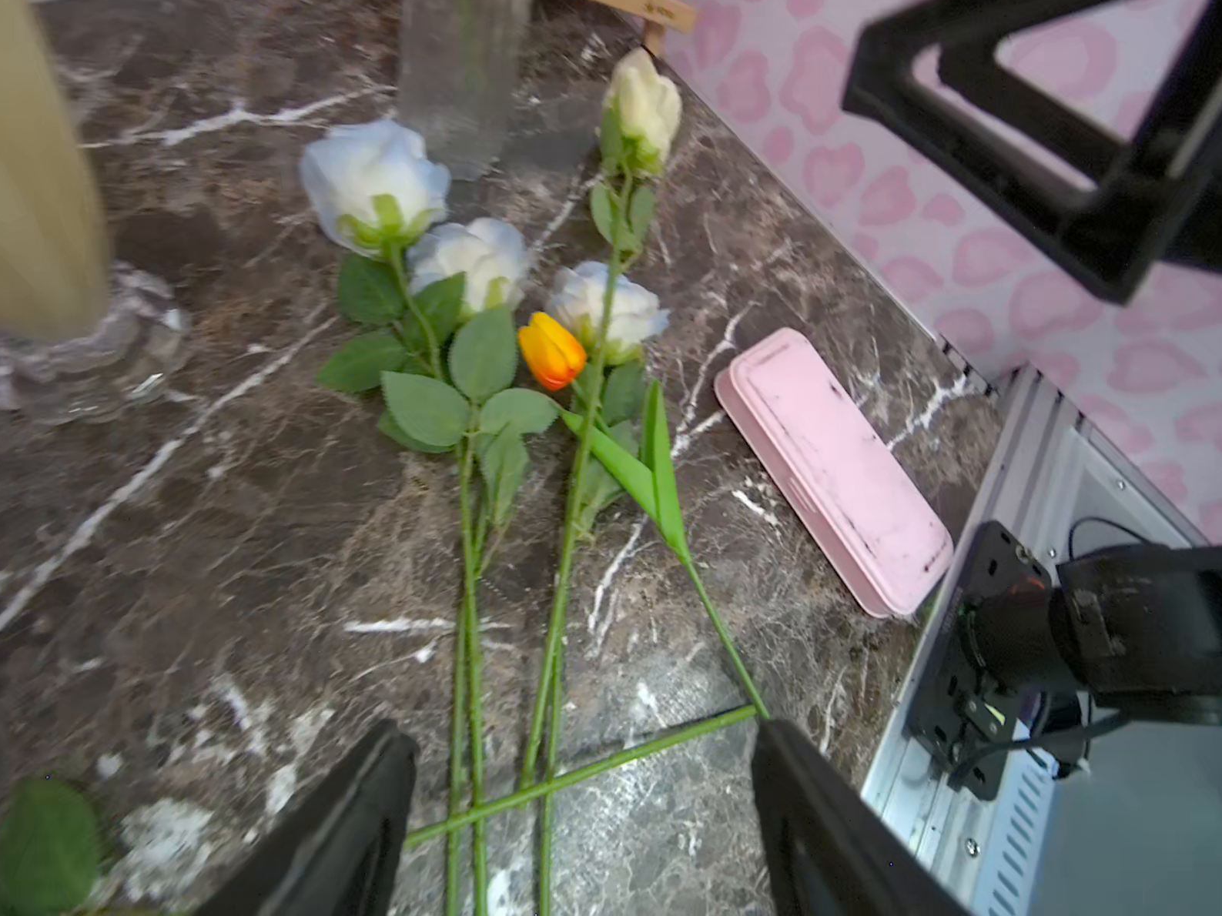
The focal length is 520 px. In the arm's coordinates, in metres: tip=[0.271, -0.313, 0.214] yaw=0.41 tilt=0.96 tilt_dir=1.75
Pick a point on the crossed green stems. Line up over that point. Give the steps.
Crossed green stems: at (470, 632)
Spot straight below the gripper: (464, 731)
Error right in the image ≈ -0.002 m
Error up in the image ≈ 0.045 m
Image right, in the arm's axes = (cos(yaw), sin(yaw)) = (cos(0.41), sin(0.41)) = (0.917, 0.399)
Image up, in the arm's axes = (-sin(yaw), cos(yaw)) = (-0.399, 0.917)
Move = error right × image right + error up × image up = -0.002 × (0.917, 0.399) + 0.045 × (-0.399, 0.917) = (-0.020, 0.040) m
Target = tip + move = (0.271, -0.313) + (-0.020, 0.040) = (0.251, -0.273) m
Length of the move = √((-0.020)² + 0.040²) = 0.045 m
Lined up before the move (within 0.02 m)? 0.045 ≥ 0.02, so no
